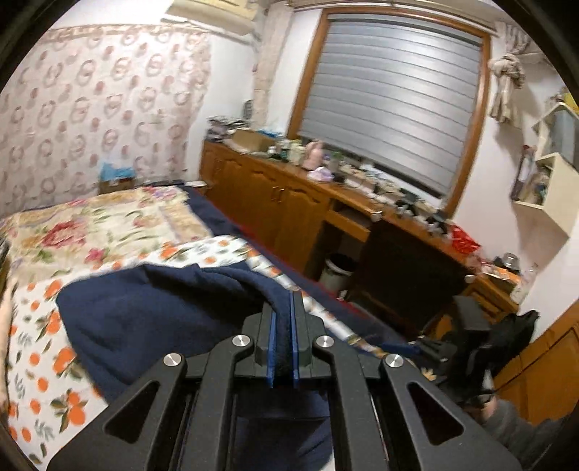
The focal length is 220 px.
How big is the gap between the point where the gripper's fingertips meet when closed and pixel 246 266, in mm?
276

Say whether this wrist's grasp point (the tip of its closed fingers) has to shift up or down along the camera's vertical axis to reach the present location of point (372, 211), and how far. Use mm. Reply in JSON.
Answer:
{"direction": "up", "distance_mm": 209}

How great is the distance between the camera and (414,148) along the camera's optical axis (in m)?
1.212

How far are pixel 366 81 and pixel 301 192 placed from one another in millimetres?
1016

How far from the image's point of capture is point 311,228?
136.0cm

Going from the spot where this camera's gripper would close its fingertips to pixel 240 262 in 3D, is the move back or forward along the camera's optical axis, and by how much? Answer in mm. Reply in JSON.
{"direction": "forward", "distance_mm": 273}

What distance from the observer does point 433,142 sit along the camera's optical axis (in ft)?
3.635

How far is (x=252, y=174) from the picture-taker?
62.31 inches

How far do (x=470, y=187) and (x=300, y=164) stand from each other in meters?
1.227

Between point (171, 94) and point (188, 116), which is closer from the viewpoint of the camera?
point (171, 94)

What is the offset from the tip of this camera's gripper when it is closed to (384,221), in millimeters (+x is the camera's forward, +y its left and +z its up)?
(583, -344, 110)

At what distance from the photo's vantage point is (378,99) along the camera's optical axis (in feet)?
4.103

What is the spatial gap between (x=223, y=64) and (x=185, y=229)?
1724mm

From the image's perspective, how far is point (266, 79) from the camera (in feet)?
5.339

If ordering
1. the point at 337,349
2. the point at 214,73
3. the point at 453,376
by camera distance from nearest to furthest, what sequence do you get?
the point at 337,349, the point at 453,376, the point at 214,73

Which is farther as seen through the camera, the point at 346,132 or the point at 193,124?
the point at 193,124

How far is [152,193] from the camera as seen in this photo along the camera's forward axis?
1147mm

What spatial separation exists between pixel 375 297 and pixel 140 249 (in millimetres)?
936

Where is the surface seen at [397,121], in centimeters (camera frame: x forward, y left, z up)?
(122.4, -77.5, 83.9)

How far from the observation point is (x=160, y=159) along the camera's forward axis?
1659mm

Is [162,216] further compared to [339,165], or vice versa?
[339,165]

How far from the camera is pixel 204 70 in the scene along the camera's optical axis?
1.454m

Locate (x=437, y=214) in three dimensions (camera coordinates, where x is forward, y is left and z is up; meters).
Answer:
(1.082, -0.901, 0.172)

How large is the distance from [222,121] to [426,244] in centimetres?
180.7

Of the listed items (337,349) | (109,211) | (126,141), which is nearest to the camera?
(337,349)

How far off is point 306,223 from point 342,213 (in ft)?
0.778

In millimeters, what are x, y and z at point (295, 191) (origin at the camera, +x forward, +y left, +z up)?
(1378, -75, 328)
